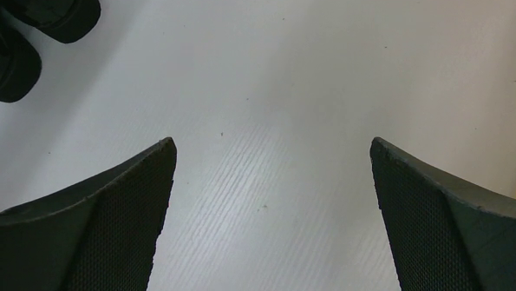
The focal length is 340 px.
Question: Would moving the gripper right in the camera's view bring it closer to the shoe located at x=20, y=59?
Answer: no

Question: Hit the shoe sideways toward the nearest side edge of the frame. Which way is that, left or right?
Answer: left

